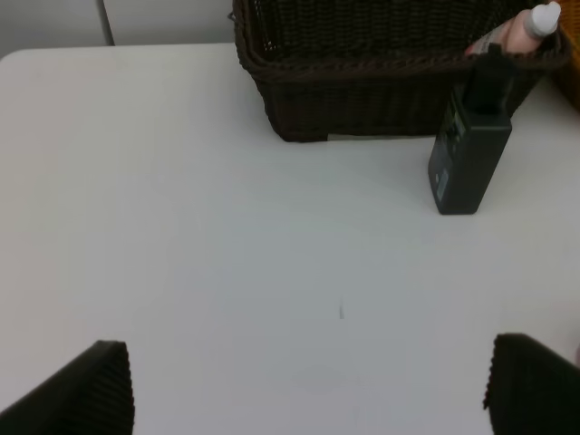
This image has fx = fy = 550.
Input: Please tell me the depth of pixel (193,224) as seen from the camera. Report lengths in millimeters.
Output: Approximately 468 millimeters
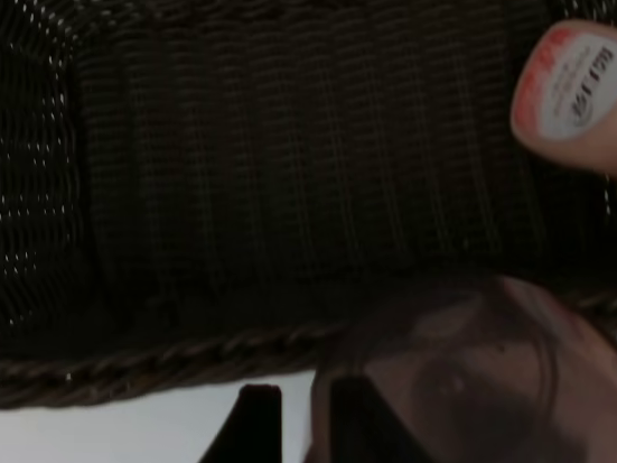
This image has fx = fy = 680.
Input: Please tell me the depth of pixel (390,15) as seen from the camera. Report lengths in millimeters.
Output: Approximately 315 millimeters
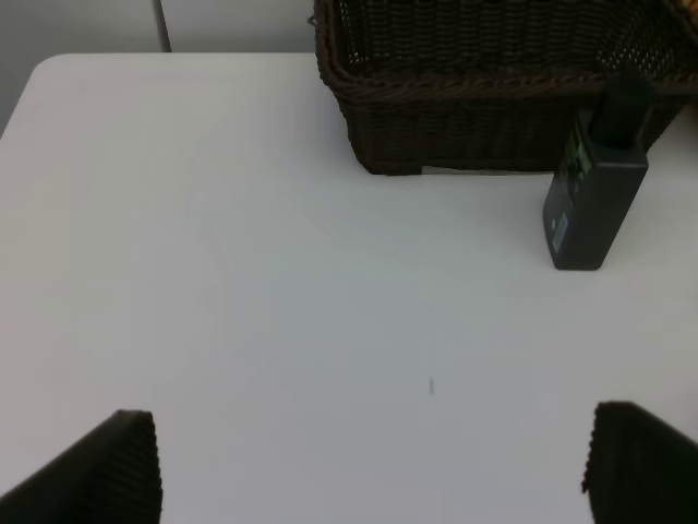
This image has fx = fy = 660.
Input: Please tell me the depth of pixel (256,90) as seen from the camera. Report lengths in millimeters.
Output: Approximately 608 millimeters
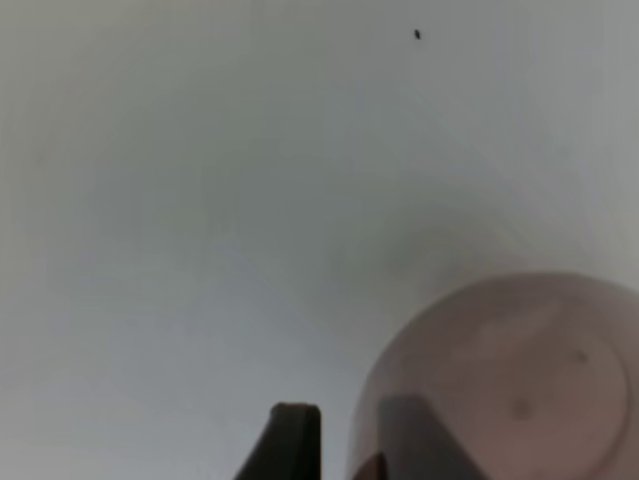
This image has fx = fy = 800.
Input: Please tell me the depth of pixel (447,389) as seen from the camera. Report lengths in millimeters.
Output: Approximately 165 millimeters
